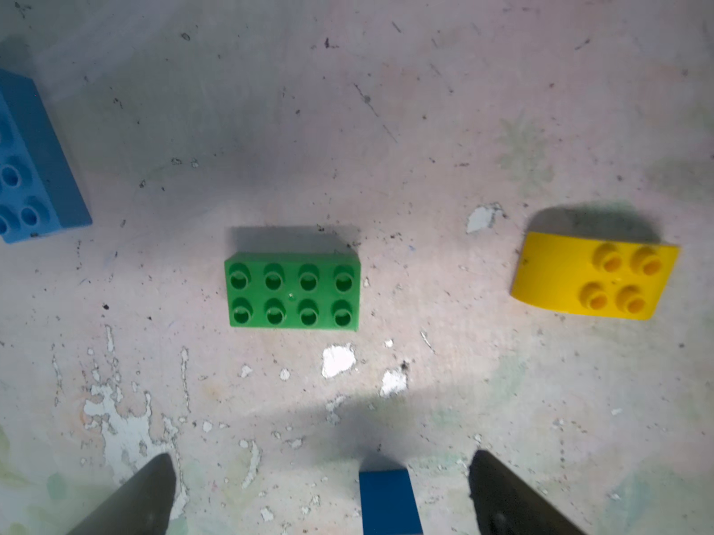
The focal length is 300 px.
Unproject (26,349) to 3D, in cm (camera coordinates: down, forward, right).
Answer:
(4.6, 15.7, -20.1)

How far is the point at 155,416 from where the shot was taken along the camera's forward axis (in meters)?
0.172

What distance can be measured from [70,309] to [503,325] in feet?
0.794

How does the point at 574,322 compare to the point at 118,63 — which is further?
the point at 574,322

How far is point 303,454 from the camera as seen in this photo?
18.4 centimetres

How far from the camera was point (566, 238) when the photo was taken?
0.144 meters

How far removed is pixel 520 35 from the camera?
0.452 feet

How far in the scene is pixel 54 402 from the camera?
0.166 meters

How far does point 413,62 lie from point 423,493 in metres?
0.230

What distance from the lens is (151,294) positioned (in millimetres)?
154

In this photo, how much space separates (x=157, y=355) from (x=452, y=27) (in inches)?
8.34

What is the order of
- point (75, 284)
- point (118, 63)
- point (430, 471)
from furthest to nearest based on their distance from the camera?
point (430, 471) → point (75, 284) → point (118, 63)

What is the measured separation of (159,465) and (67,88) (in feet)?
0.529

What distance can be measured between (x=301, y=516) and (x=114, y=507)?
0.577 feet

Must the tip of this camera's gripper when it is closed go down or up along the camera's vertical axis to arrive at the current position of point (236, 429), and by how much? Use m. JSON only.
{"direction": "down", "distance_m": 0.040}

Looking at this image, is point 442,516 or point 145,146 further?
point 442,516

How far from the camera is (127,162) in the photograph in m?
0.138

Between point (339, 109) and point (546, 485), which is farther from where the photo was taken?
point (546, 485)

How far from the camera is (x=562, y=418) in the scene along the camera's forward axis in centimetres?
18.6

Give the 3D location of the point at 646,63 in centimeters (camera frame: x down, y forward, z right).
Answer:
(-7.7, 14.4, 11.6)

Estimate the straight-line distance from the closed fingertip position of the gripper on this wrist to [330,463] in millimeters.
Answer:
115

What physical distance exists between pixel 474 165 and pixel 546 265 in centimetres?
5.4

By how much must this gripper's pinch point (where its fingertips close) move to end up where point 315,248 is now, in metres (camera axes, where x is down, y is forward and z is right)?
(-0.065, 0.063, -0.011)

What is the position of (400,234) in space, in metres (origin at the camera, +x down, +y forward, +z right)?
(-0.015, 0.155, 0.021)

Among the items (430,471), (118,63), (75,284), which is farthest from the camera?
(430,471)

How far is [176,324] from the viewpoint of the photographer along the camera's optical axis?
0.522 feet

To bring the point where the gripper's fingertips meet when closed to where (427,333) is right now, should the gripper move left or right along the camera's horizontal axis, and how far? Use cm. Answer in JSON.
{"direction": "right", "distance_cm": 4.8}
